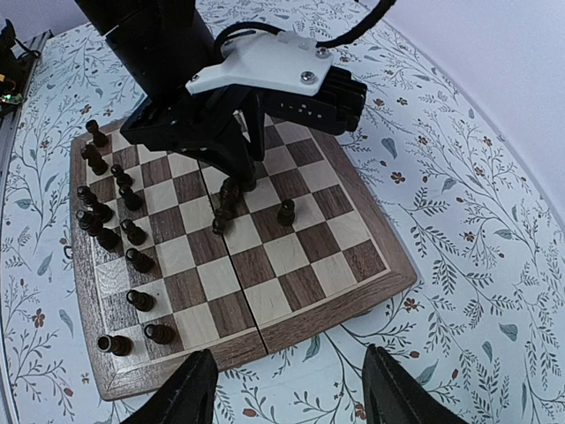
Q1. Checking: how far is the point at column 330, row 112 from my camera right now? Measure in m. No need to be exact.
A1. 0.14 meters.

Q2. Now determine: the point at column 171, row 387 or the point at column 336, row 174, which is farther from the camera?
A2. The point at column 336, row 174.

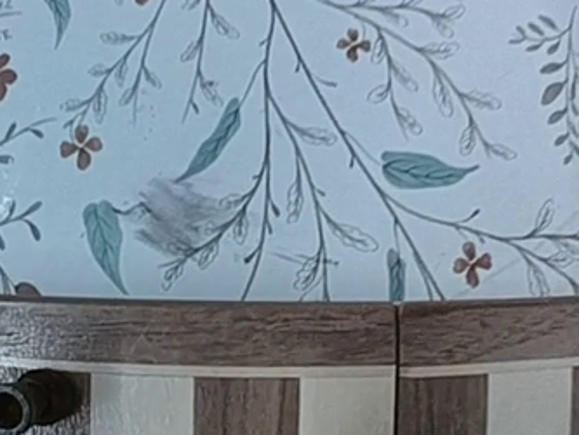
Q3. Checking: how far is the point at column 332, row 23 from my camera right now? Measure in m. No need to be exact.
A3. 0.21 meters.

